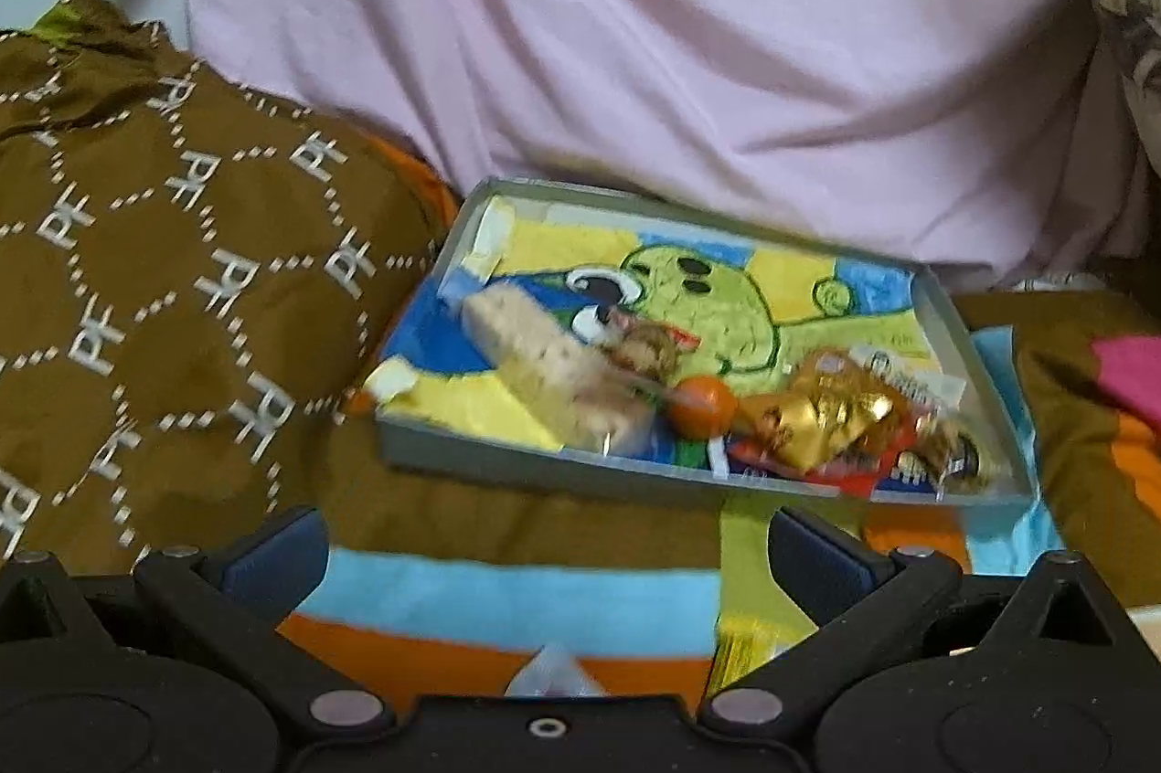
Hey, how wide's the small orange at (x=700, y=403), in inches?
1.5 in, roughly.
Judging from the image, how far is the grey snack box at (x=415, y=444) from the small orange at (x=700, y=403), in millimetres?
That's roughly 143 mm.
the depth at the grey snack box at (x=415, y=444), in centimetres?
The grey snack box at (x=415, y=444) sits about 31.9 cm away.
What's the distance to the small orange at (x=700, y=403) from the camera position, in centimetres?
It's roughly 34.0 cm from the lens.
